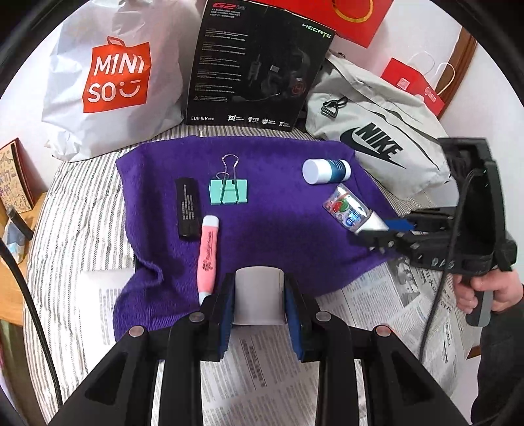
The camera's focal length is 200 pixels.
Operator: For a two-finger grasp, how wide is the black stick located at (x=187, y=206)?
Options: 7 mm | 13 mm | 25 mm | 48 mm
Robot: 25 mm
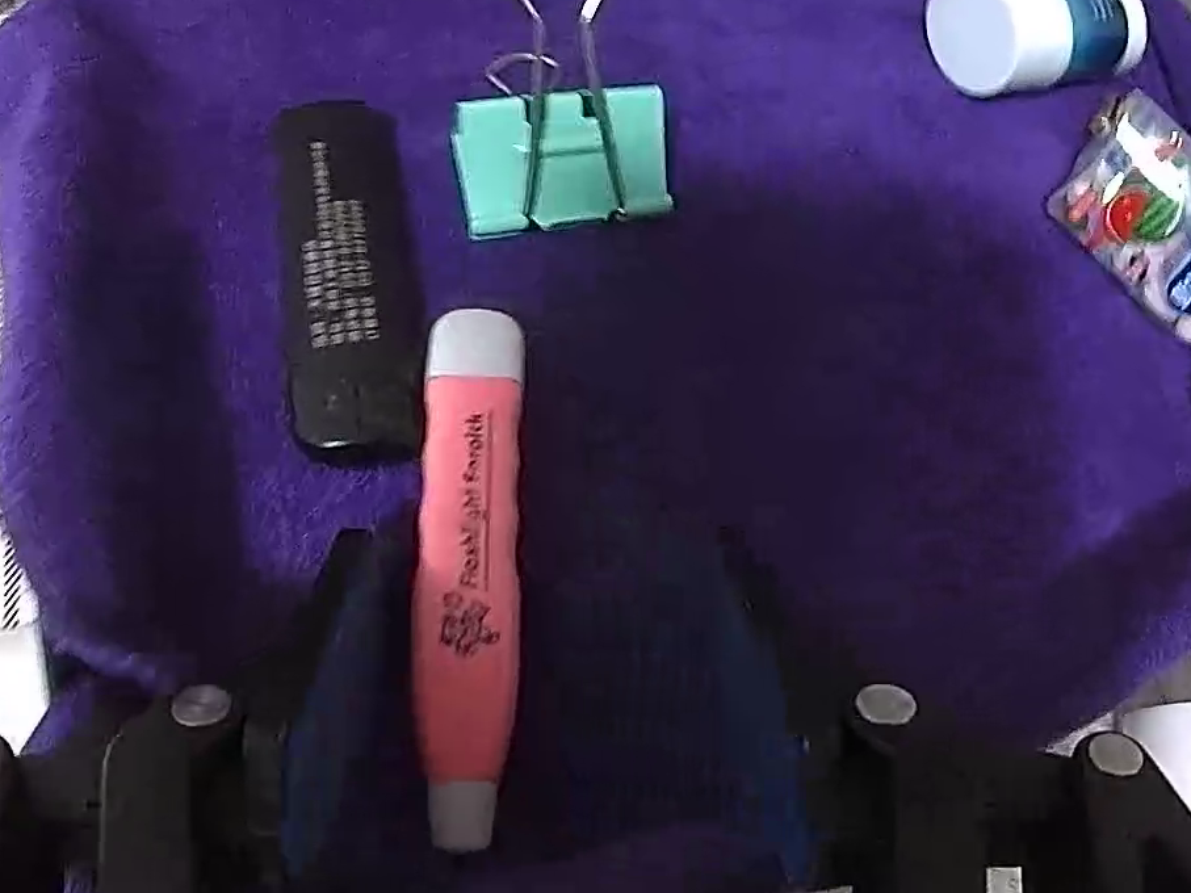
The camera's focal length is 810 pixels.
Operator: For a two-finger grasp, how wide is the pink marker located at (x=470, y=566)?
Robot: 16 mm
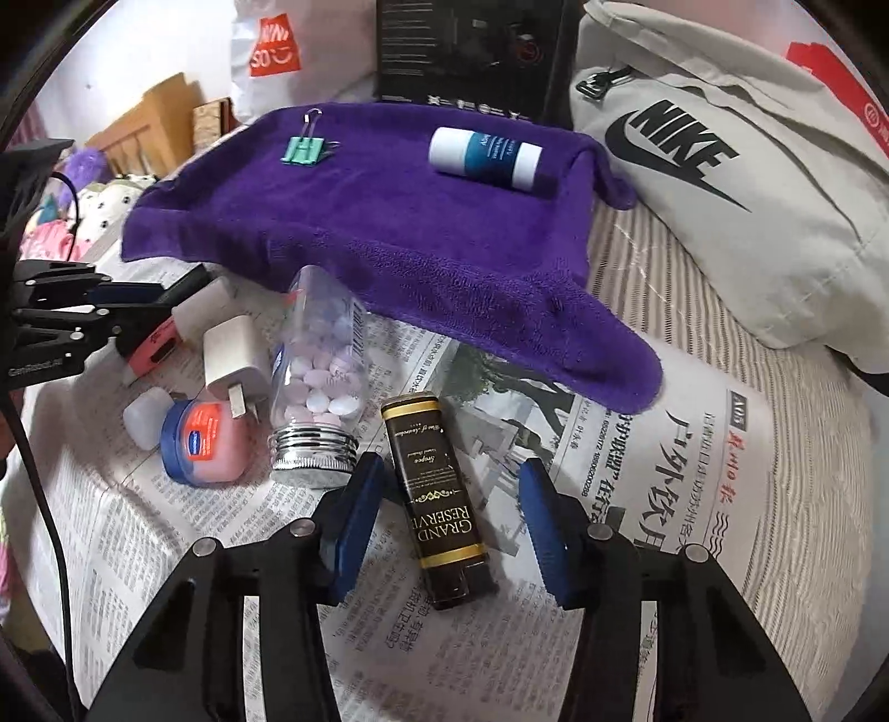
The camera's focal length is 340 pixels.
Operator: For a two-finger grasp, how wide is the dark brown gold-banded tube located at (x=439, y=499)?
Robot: 22 mm
